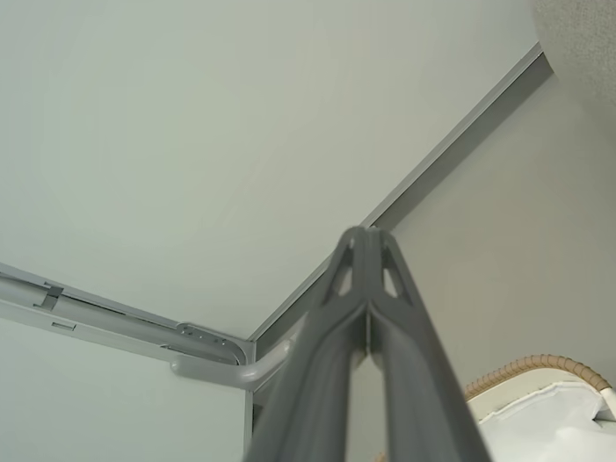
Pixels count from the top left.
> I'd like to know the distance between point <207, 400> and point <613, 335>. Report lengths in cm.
70.6cm
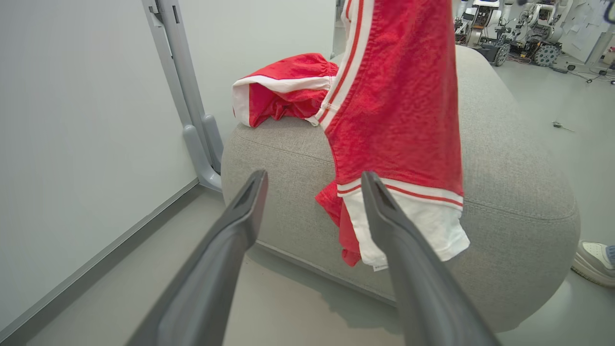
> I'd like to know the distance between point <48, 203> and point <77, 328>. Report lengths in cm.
22.6cm
